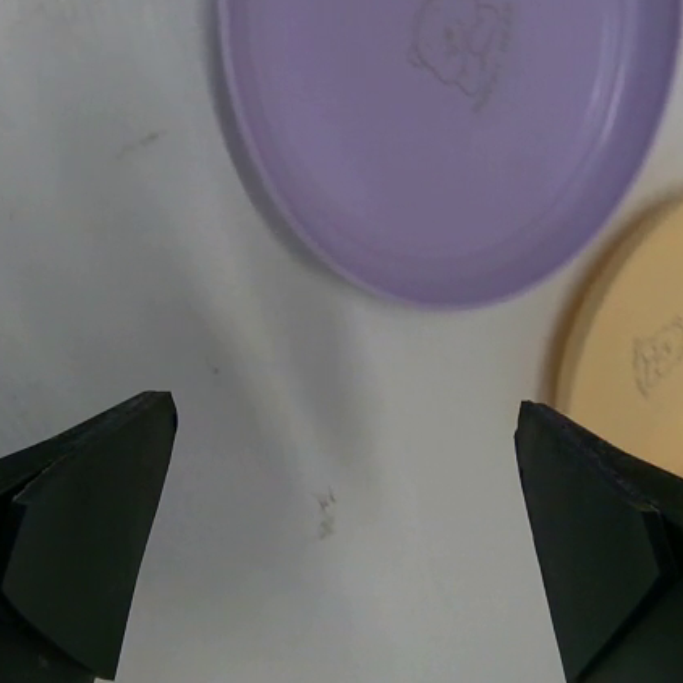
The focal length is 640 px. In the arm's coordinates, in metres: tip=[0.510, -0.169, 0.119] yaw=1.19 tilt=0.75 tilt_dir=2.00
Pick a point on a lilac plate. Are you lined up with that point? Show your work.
Lilac plate: at (450, 109)
Spot straight below the gripper: (203, 305)
Error right in the image: about 0.103 m
Error up in the image: about 0.065 m
Image right, in the arm's axes = (cos(yaw), sin(yaw)) = (cos(1.19), sin(1.19)) = (0.372, 0.928)
Image up, in the arm's axes = (-sin(yaw), cos(yaw)) = (-0.928, 0.372)
Move = error right * image right + error up * image up = 0.103 * (0.372, 0.928) + 0.065 * (-0.928, 0.372) = (-0.022, 0.120) m
New position = tip + move = (0.510, -0.169) + (-0.022, 0.120) = (0.488, -0.049) m
Distance to move = sqrt((-0.022)^2 + 0.120^2) = 0.122 m
Lined up (within 0.02 m)? 0.122 >= 0.02, so no
